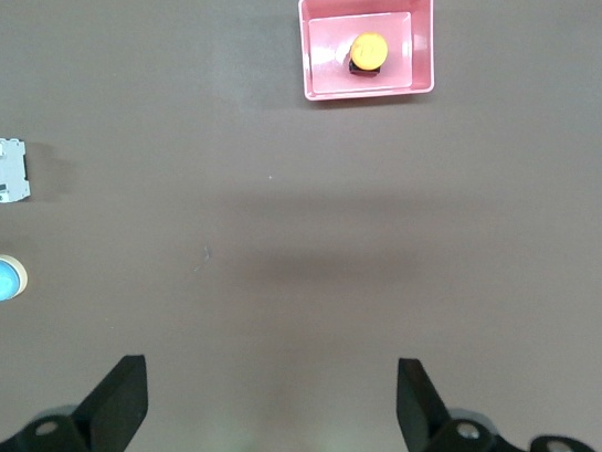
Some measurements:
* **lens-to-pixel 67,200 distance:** 582 millimetres
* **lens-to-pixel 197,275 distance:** 604 millimetres
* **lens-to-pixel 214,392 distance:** 648 millimetres
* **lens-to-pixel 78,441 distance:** 107 millimetres
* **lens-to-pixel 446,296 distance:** 600 millimetres
